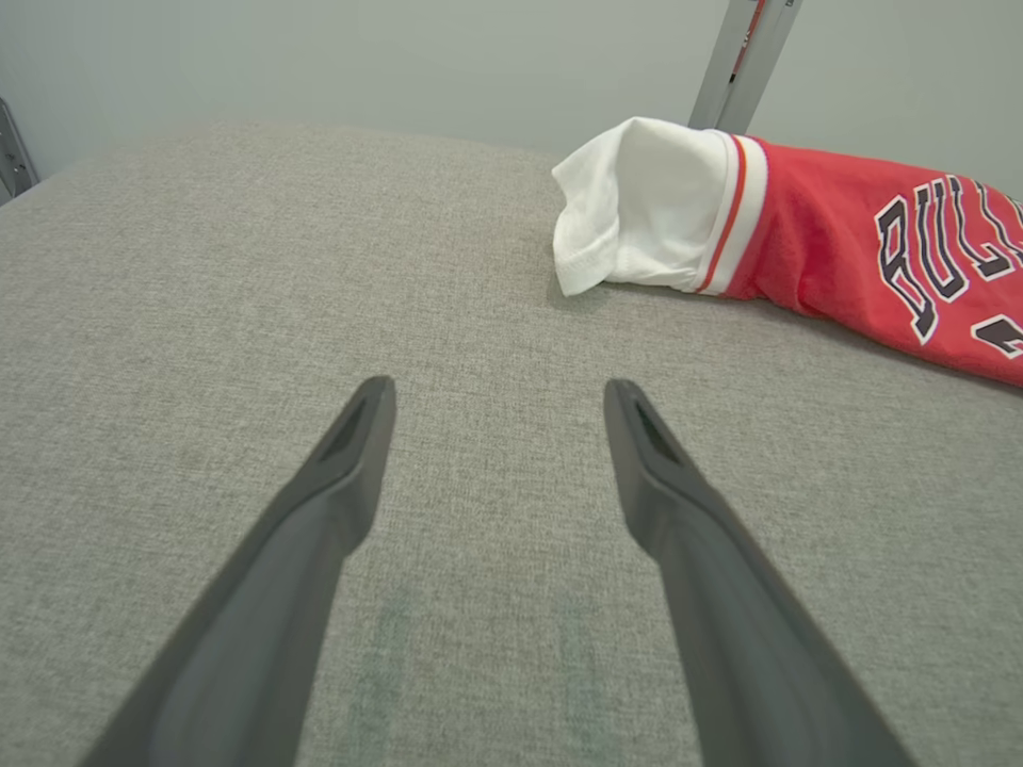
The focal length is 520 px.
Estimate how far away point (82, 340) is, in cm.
20.3
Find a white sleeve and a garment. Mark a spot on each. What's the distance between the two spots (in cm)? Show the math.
White sleeve: pixel (661, 182), depth ~ 22.5 cm
Garment: pixel (879, 243), depth ~ 23.7 cm
Difference in the image plane ~ 11.0 cm
Depth difference = 23.7 - 22.5 = 1.2 cm
Distance = sqrt(difference in the image plane**2 + depth difference**2) = sqrt(11.0**2 + 1.2**2) = 11.1 cm
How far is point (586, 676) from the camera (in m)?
0.139
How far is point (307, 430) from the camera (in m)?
0.180
